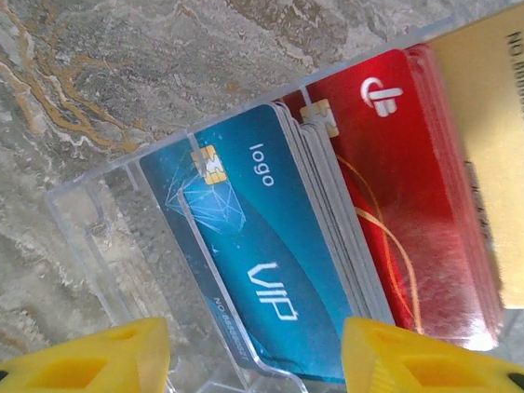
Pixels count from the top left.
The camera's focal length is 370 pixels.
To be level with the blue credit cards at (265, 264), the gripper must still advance 0.022 m.
